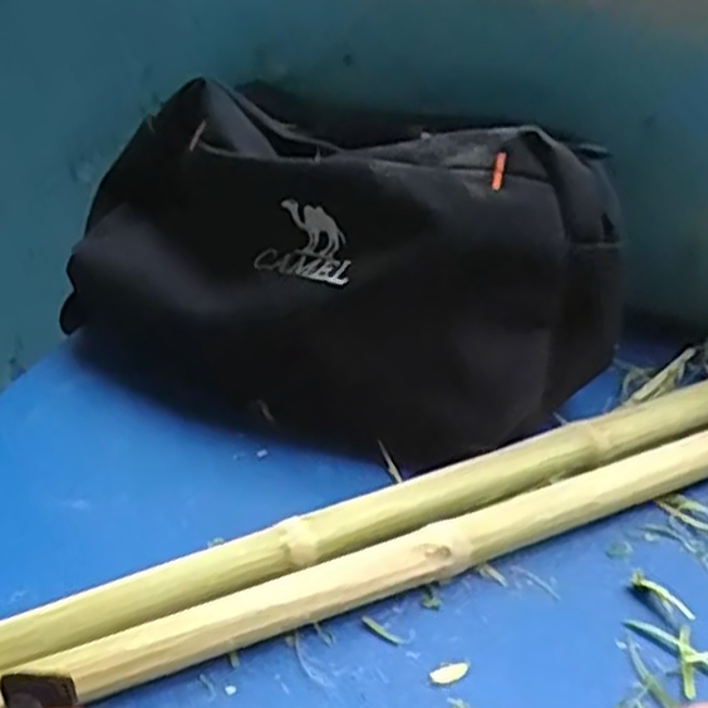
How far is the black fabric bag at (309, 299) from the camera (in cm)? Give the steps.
Opposite edges: (71, 249), (621, 324)
Actual span ≈ 28.2 cm
Span in pixels = √((621 - 71)² + (324 - 249)²) = 555 px
Focal length ≈ 900 px
Distance = focal length · actual span / span in pixels = 900 · 28.2 / 555 = 45.7 cm
